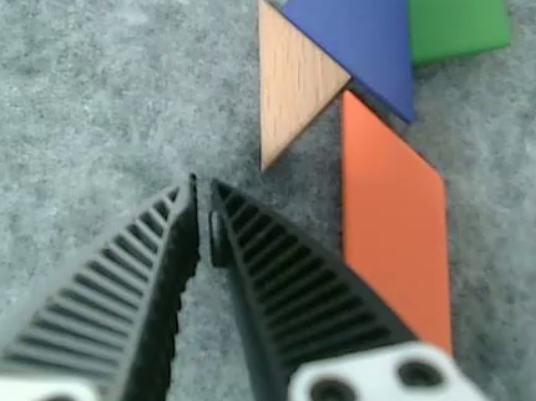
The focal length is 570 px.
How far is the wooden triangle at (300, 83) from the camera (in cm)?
13.6
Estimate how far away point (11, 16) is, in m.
0.147
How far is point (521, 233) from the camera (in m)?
0.142
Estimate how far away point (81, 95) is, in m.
0.143
